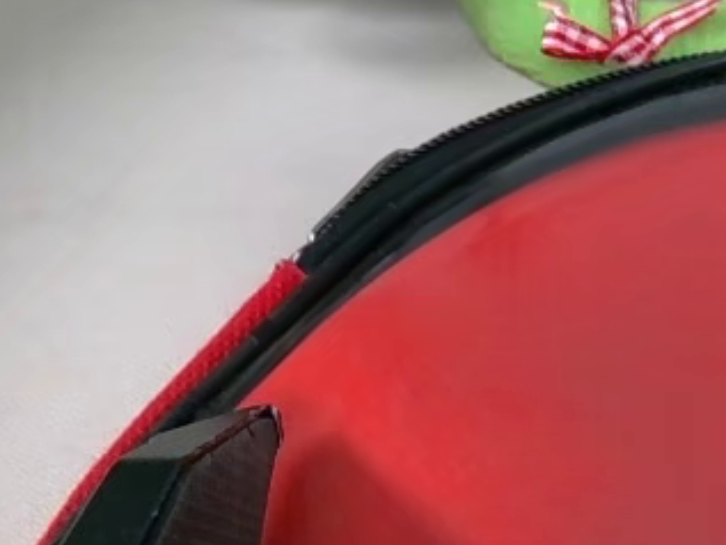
Which of point [640, 532] and point [422, 227] is the camera farther from?

Depth comparison of point [640, 532] and point [422, 227]: the farther is point [422, 227].

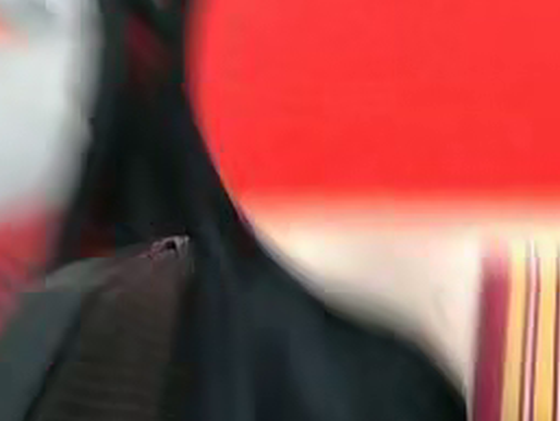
Which of point [393, 173] and point [153, 295] is the camera farther from?

Depth comparison of point [393, 173] and point [153, 295]: the farther is point [393, 173].

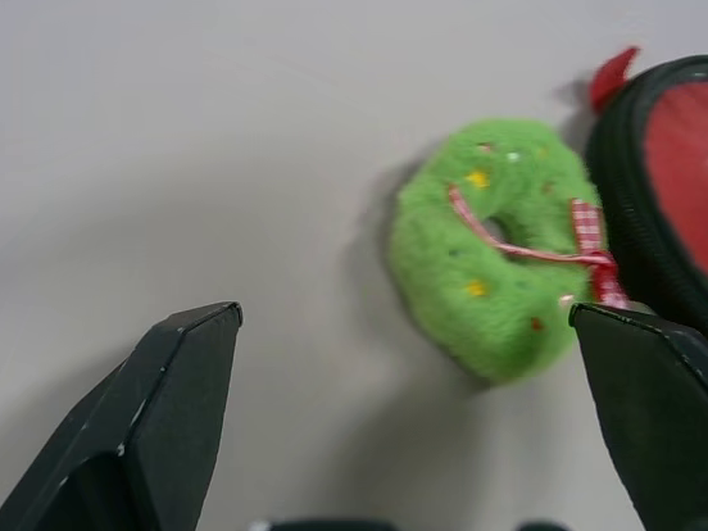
Which of point [571, 78] and point [116, 395] is the camera farther from?

Depth comparison of point [571, 78] and point [116, 395]: the farther is point [571, 78].

